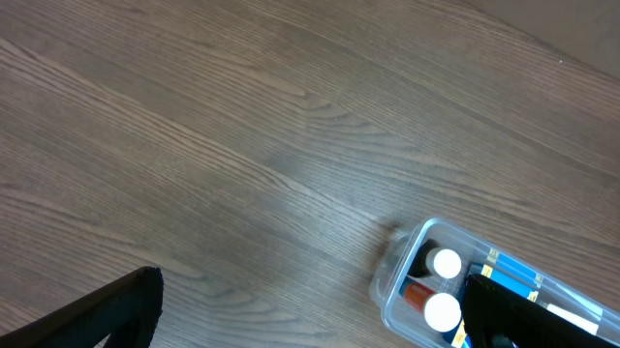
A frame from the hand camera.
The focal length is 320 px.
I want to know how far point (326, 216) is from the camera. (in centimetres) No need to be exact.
43 cm
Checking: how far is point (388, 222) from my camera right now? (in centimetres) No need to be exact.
44 cm
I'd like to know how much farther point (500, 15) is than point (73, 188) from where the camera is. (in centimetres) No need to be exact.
10 cm
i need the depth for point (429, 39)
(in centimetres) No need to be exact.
48 cm
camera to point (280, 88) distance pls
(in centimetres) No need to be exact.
45 cm
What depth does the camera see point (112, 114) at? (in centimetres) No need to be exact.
42 cm
